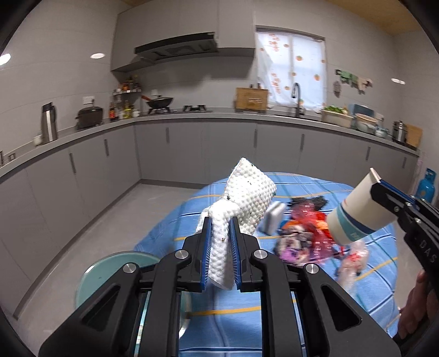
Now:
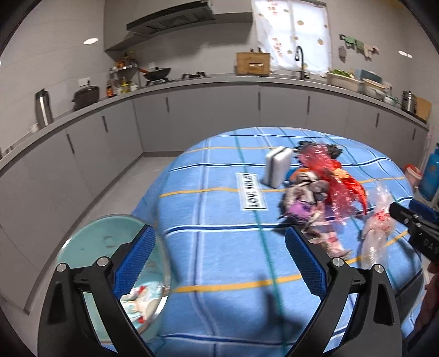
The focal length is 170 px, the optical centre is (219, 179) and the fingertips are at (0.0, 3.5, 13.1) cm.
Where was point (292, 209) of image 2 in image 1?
[283, 255]
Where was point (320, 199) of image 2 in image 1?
[305, 246]
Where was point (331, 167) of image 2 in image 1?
[315, 221]
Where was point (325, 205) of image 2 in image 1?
[310, 249]
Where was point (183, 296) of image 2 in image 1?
[204, 318]
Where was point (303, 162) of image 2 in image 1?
[294, 217]
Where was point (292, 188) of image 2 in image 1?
[283, 238]
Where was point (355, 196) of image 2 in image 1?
[333, 243]
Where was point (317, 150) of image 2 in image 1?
[305, 208]
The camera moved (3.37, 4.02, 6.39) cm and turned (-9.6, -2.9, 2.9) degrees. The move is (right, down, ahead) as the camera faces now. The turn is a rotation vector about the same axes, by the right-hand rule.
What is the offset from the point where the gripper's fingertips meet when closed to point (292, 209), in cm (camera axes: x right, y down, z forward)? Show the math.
Match in image 1: (283, 255)
Lens distortion: too large to triangulate
Depth ≈ 18.6 cm
Right of the camera ≈ 8.7 cm
Down from the camera ≈ 3.5 cm
From the fingertips = (right, down, depth) − fingertips = (8.7, 3.5, 18.6) − (0.0, 3.5, 13.1) = (8.7, 0.0, 5.5) cm
Is that point where the fingertips would close? no
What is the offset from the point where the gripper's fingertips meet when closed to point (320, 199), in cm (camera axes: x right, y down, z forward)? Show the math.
Match in image 1: (305, 246)
Lens distortion: too large to triangulate
Depth ≈ 20.5 cm
Right of the camera ≈ 14.1 cm
Down from the camera ≈ 2.7 cm
From the fingertips = (right, down, depth) − fingertips = (14.1, 2.7, 20.5) − (0.0, 3.5, 13.1) = (14.1, -0.8, 7.4) cm
Is that point where the fingertips would close? no
